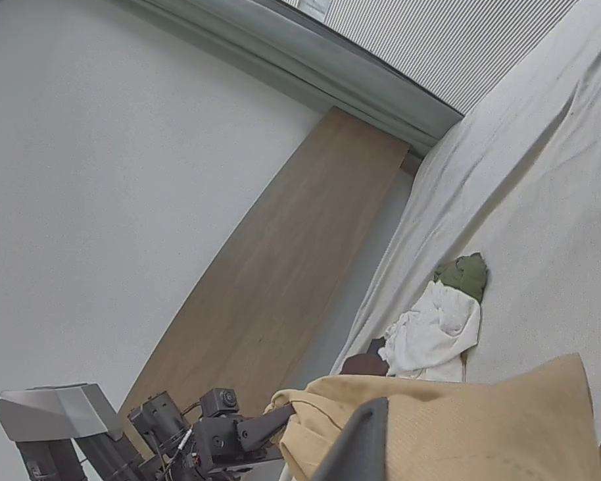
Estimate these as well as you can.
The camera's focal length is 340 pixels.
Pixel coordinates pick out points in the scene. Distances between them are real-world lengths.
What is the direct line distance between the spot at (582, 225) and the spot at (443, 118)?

About 1043 mm.

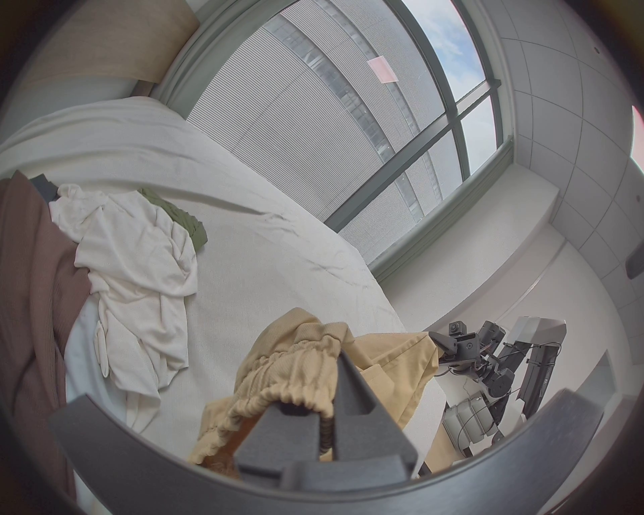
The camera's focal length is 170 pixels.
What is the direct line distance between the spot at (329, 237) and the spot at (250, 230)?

About 764 mm.

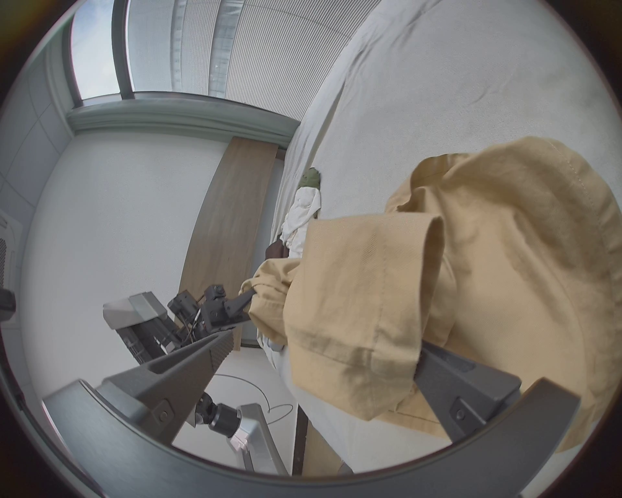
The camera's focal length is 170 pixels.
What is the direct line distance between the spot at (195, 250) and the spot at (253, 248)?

About 344 mm.

